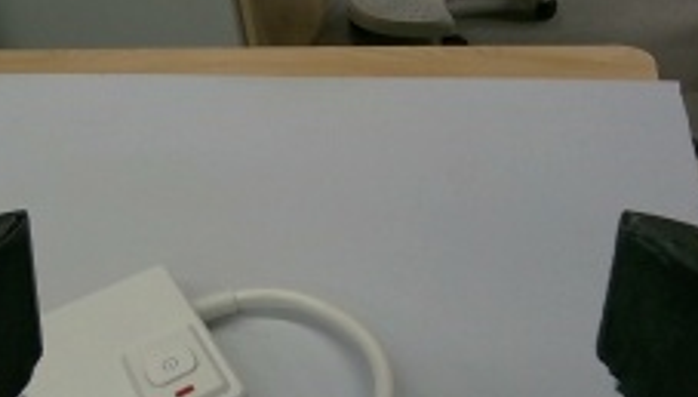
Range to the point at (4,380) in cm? 8.0cm.
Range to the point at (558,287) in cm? 28.8cm.
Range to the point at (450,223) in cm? 32.9cm.
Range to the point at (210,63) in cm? 55.6cm.
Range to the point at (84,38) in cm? 165.1cm.
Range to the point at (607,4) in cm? 204.7cm.
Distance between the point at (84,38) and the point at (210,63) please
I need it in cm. 126.9cm.
